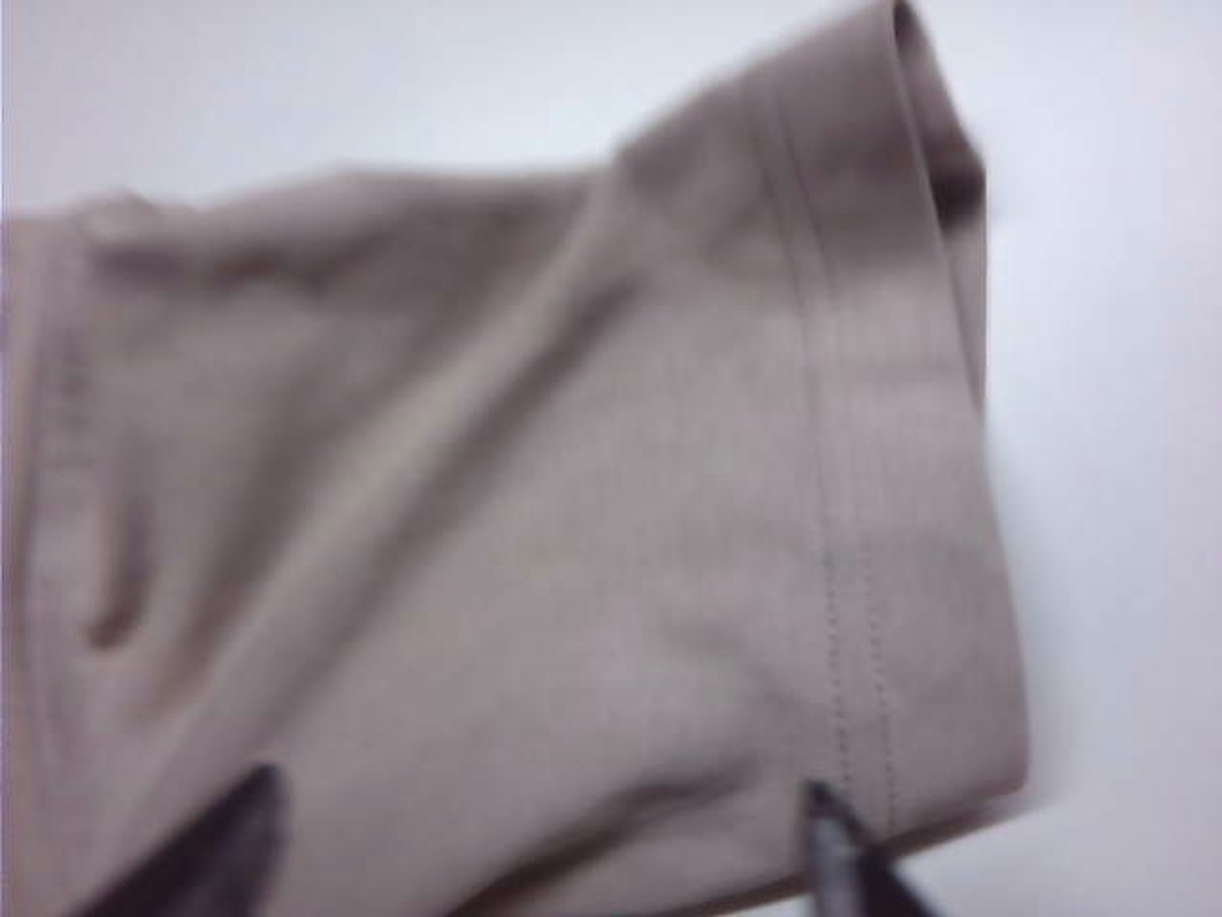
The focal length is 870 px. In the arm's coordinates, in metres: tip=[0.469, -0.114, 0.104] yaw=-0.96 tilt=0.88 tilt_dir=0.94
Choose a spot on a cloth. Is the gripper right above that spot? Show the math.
Cloth: pixel (541, 511)
Going straight down, the gripper lands at: (678, 765)
Gap right in the image: about -0.029 m
Gap up in the image: about 0.044 m
Image right, in the arm's axes = (cos(yaw), sin(yaw)) = (cos(-0.96), sin(-0.96)) = (0.574, -0.819)
Image up, in the arm's axes = (-sin(yaw), cos(yaw)) = (0.819, 0.574)
Move = gap right * image right + gap up * image up = -0.029 * (0.574, -0.819) + 0.044 * (0.819, 0.574) = (0.019, 0.049) m
Target = tip + move = (0.469, -0.114) + (0.019, 0.049) = (0.488, -0.065) m
Distance to move = sqrt(0.019^2 + 0.049^2) = 0.053 m
Lined up (within 0.02 m)? 0.053 >= 0.02, so no
